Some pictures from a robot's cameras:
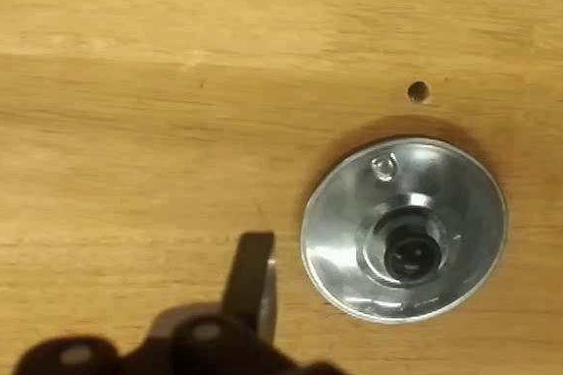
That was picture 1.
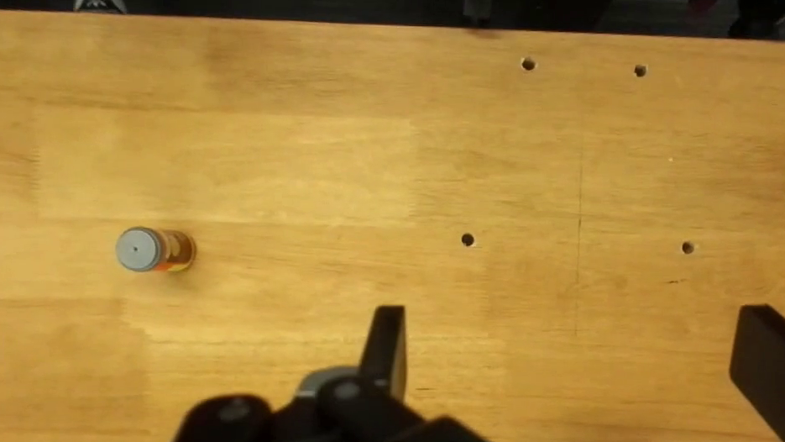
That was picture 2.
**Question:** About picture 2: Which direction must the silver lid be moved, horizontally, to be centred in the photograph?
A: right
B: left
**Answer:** A

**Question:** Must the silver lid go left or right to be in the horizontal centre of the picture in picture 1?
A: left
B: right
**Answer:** A

